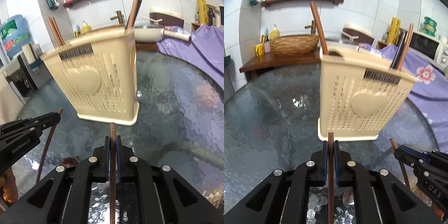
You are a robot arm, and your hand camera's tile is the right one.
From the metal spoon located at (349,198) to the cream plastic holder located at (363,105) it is 13.9 cm.
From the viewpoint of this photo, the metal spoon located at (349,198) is 11.5 cm away.
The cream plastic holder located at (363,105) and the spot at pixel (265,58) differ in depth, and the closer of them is the cream plastic holder located at (363,105).
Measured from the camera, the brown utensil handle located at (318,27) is 11.3 cm away.
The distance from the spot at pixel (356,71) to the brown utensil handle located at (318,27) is 8.8 cm.
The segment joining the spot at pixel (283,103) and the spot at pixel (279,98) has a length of 2.8 cm.
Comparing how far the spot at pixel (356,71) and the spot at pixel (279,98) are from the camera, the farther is the spot at pixel (279,98).
